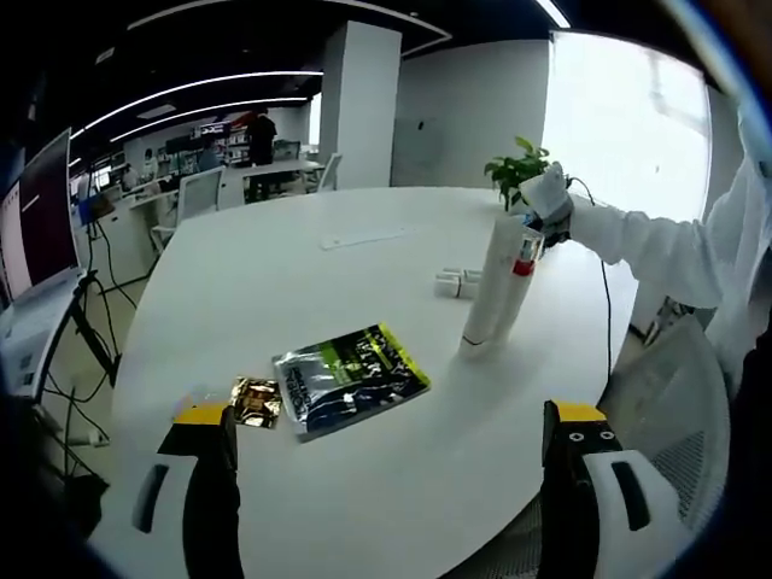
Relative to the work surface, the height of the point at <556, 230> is 15.6 centimetres.
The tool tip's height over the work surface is 13.2 centimetres.
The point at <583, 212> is 19.9 centimetres above the work surface.
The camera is 24.2 centimetres above the work surface.
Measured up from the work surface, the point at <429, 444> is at 0.0 centimetres.
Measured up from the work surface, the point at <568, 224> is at 17.1 centimetres.
